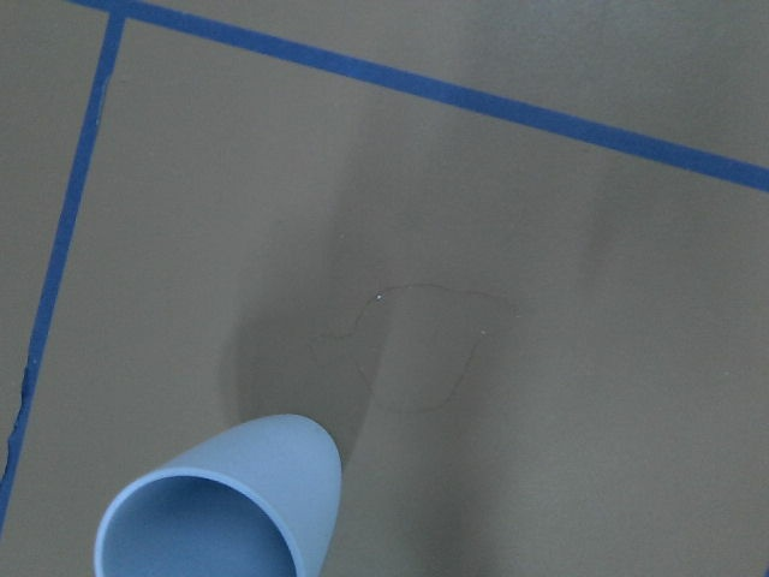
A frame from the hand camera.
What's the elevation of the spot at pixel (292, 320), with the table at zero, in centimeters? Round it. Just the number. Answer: 0
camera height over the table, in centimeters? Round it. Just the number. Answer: 28
